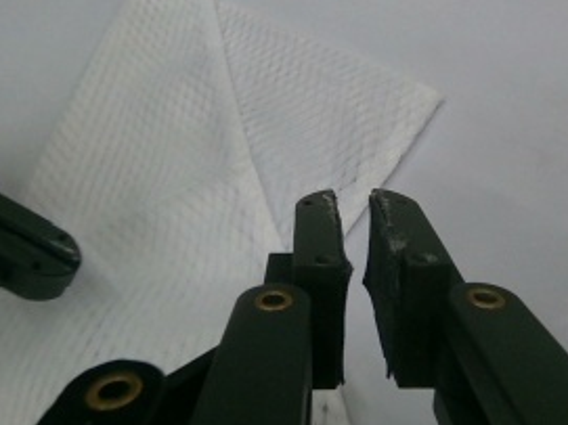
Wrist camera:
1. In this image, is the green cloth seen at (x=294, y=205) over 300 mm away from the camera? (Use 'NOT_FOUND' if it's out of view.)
NOT_FOUND
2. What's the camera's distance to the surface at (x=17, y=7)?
382 mm
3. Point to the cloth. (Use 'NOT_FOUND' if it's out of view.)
(x=156, y=174)
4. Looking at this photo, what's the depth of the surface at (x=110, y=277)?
219 mm
